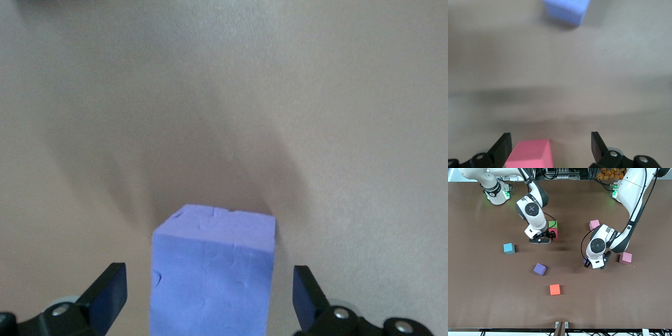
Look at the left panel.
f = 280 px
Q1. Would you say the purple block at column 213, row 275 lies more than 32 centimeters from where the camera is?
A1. no

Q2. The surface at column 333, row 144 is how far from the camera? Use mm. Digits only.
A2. 174

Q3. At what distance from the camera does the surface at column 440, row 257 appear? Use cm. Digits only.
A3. 17.2

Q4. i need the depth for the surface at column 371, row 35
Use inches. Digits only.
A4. 6.4

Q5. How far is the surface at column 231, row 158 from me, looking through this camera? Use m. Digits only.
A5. 0.185

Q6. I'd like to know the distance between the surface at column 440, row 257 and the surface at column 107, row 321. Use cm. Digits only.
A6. 19.3

